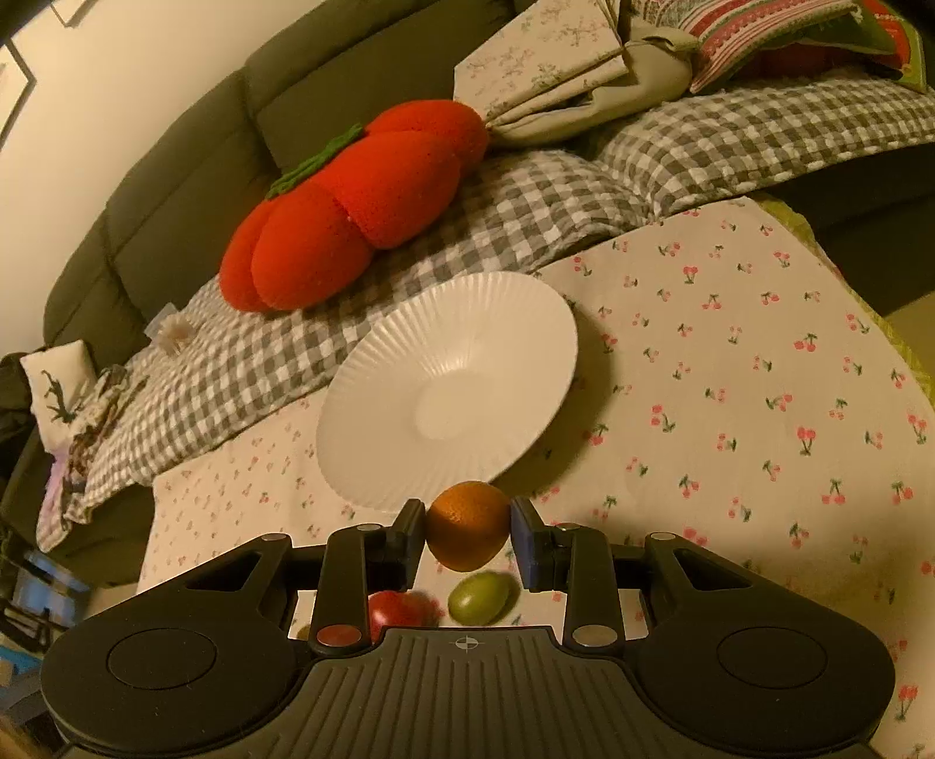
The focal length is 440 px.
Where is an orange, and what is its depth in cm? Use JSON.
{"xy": [467, 525], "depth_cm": 13.2}
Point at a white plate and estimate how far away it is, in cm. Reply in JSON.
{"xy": [409, 351], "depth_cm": 37.3}
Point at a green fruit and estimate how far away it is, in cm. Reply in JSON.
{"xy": [479, 596], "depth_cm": 21.4}
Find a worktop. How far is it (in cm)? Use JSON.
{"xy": [731, 379], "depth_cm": 23.5}
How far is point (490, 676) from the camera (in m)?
0.049
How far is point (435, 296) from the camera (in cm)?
37.3
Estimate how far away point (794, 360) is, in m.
0.214
